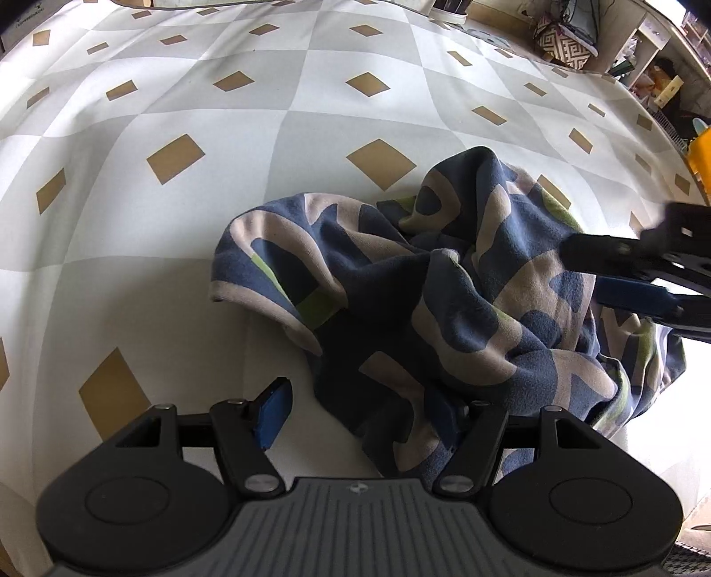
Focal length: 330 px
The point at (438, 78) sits 38.8 centimetres from the camera.
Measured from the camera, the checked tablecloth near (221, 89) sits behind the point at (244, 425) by 22.4 centimetres.
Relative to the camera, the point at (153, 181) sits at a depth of 20.8 centimetres.
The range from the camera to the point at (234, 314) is 18.6 centimetres.
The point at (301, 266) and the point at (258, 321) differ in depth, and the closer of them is the point at (301, 266).
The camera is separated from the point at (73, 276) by 17.6 centimetres.
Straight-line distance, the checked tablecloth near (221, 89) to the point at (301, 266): 32.5 centimetres.
